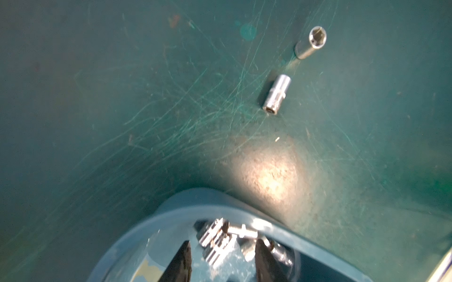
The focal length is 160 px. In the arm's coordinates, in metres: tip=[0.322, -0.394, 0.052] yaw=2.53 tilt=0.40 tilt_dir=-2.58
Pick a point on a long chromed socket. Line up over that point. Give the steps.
Long chromed socket: at (306, 47)
Going straight down, the gripper lands at: (216, 207)
Offset right in the image ≈ 0.069 m
Offset up in the image ≈ 0.118 m
Image right, in the arm's axes = (cos(yaw), sin(yaw)) = (cos(2.53), sin(2.53)) = (-0.819, 0.574)
Image up, in the arm's axes = (-sin(yaw), cos(yaw)) = (-0.574, -0.819)
Move = offset right × image right + offset up × image up = 0.069 × (-0.819, 0.574) + 0.118 × (-0.574, -0.819) = (-0.124, -0.057) m
Target = tip + move = (0.322, -0.394) + (-0.124, -0.057) = (0.198, -0.451) m
Distance to move = √((-0.124)² + (-0.057)²) = 0.136 m
Lined up to begin with (within 0.02 m)? 0.136 ≥ 0.02, so no
